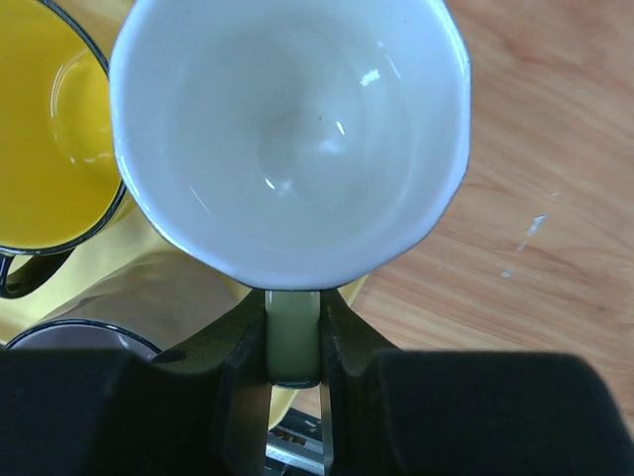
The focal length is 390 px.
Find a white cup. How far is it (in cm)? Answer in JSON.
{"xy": [291, 134], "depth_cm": 10.8}
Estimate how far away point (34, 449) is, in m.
0.029
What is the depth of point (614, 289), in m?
0.225
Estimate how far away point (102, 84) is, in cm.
19.2
